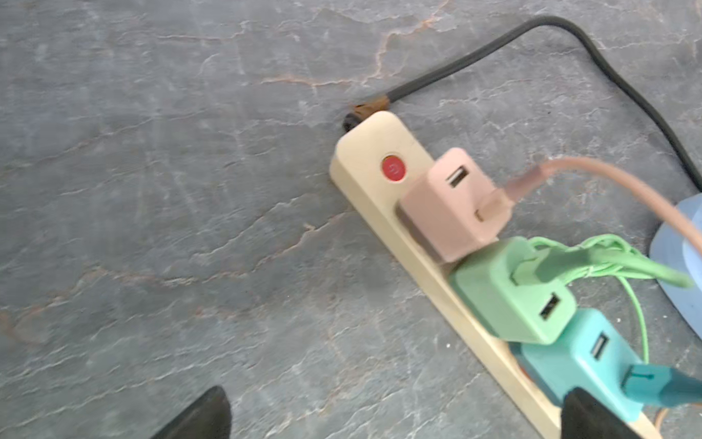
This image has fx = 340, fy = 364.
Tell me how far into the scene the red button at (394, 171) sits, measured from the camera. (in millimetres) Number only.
194
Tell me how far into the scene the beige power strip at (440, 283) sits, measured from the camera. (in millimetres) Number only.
183
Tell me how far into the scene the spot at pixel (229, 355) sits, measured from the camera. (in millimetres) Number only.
186
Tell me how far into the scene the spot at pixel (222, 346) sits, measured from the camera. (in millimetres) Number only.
186
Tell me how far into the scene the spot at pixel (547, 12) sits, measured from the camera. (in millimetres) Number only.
292
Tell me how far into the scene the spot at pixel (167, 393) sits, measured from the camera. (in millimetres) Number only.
178
